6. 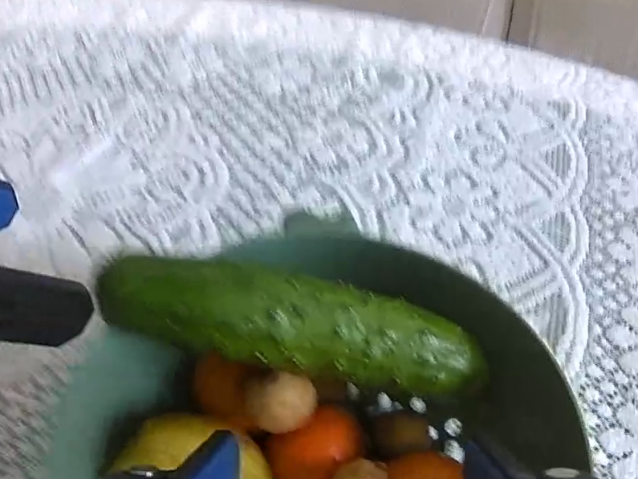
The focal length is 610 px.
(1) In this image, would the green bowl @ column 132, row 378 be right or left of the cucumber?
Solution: left
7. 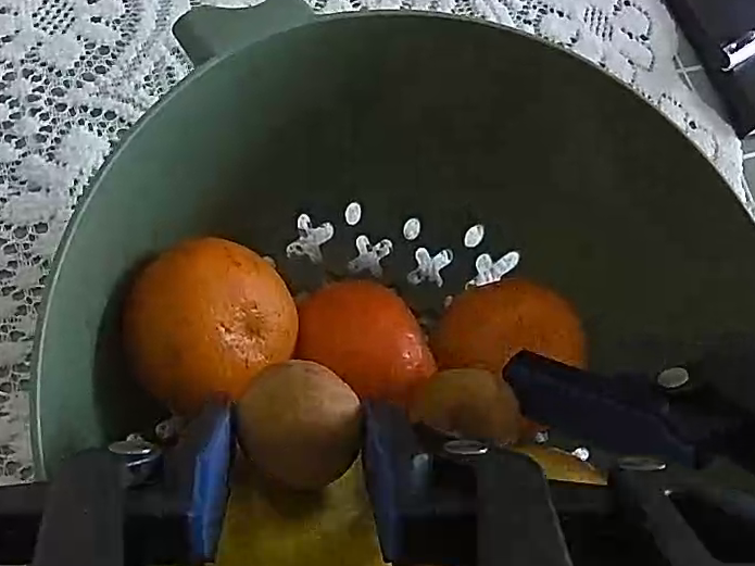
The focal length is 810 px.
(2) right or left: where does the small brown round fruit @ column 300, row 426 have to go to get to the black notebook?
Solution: right
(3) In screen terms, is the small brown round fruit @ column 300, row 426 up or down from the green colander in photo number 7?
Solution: down
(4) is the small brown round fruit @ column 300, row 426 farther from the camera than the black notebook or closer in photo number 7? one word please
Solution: closer
